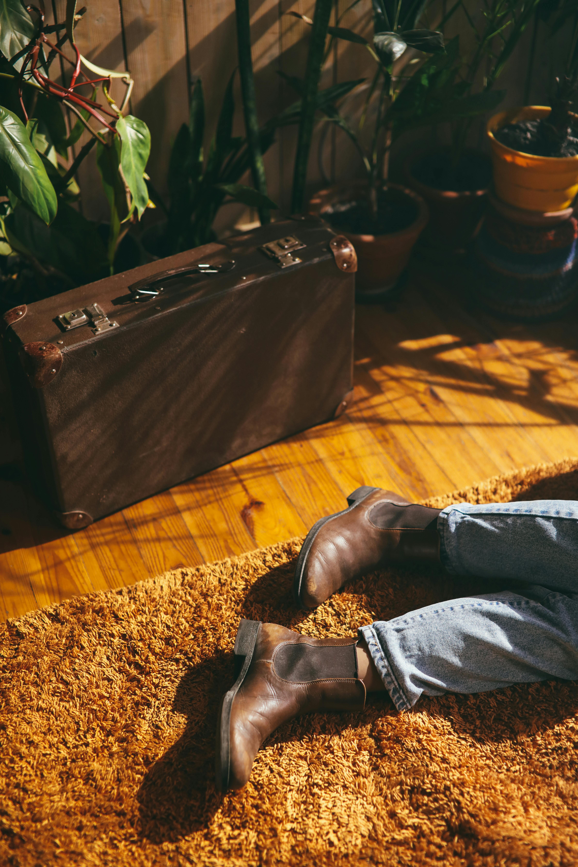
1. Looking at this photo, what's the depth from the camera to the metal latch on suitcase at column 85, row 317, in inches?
73.1 in from the camera.
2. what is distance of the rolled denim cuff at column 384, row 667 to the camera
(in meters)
About 1.725 m from the camera.
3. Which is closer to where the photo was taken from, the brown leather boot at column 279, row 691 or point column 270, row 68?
The brown leather boot at column 279, row 691 is in front.
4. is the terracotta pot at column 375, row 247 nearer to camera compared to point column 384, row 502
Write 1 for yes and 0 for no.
0
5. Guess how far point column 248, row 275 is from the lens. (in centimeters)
Point column 248, row 275 sits about 196.3 cm away.
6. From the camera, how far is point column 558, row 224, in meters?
About 2.392 m.
